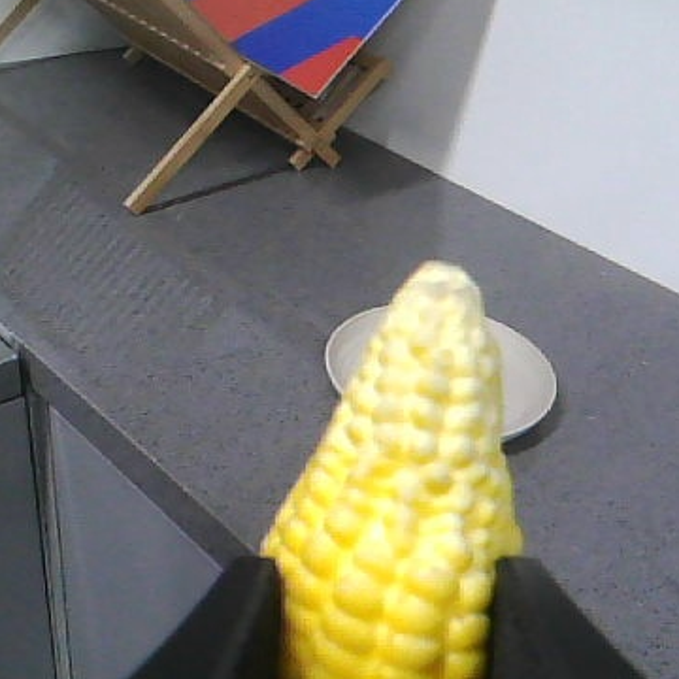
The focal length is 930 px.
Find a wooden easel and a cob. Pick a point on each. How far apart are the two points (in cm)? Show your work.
Wooden easel: at (159, 25), depth ~ 107.7 cm
Cob: at (395, 525), depth ~ 10.4 cm
Difference across the image ~ 51.1 cm
Depth difference = 107.7 - 10.4 = 97.3 cm
Distance = sqrt(difference across the image**2 + depth difference**2) = sqrt(51.1**2 + 97.3**2) = 109.9 cm
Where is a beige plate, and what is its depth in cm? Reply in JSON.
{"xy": [529, 380], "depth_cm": 84.2}
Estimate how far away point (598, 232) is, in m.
1.09
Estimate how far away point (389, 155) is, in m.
1.26
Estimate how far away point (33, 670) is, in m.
1.06
